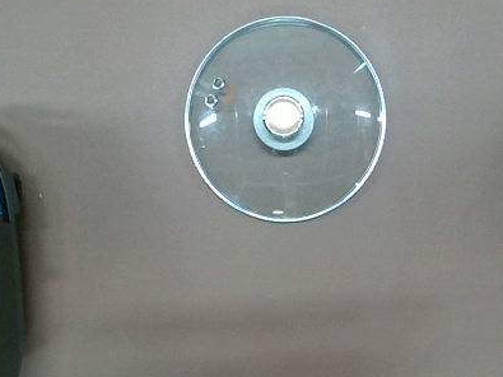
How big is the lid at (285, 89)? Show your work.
Real span ~ 23.9 cm
Edges: (285, 17), (285, 220)
Span in the image = 220 - 17 = 203 px
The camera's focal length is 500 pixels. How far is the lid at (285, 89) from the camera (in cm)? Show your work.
Distance from the camera = focal length * real span / span in the image = 500 * 23.9 / 203 = 58.9 cm
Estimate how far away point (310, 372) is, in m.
0.635
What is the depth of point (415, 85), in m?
0.584
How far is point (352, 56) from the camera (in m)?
0.580
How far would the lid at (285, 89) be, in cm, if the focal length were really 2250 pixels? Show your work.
Distance from the camera = focal length * real span / span in the image = 2250 * 23.9 / 203 = 264.9 cm
